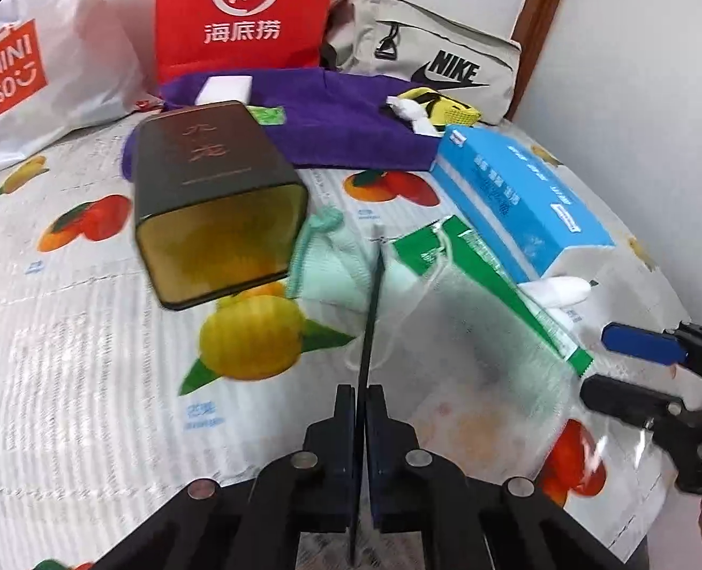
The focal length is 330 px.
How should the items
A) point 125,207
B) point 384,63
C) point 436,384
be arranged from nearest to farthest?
point 436,384, point 125,207, point 384,63

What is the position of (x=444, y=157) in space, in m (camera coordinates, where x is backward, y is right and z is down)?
(-0.271, 0.082, -0.116)

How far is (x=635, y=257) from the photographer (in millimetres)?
317

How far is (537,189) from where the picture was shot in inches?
7.97

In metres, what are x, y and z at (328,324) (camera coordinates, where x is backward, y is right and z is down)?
(-0.166, -0.011, 0.020)

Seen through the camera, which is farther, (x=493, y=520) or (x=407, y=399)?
(x=407, y=399)

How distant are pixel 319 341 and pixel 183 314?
0.236 feet

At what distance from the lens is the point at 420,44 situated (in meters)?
0.379

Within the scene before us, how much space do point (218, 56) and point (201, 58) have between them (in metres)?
0.022

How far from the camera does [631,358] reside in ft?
0.634

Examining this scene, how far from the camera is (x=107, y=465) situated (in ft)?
0.311

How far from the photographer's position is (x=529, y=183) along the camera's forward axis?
206mm

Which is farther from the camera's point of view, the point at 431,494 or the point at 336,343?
the point at 336,343

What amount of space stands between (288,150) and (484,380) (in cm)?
21.2

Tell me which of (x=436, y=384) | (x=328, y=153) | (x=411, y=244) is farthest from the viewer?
(x=328, y=153)

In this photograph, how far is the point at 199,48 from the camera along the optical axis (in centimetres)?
30.7

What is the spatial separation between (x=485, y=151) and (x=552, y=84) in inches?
23.38

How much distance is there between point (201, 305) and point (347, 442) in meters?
0.113

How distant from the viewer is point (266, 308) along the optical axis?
6.52 inches

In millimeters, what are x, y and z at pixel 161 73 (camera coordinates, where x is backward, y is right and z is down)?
(-311, -246, -282)

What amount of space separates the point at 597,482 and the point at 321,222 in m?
0.208

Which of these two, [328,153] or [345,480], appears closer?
[345,480]

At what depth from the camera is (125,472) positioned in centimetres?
9.6
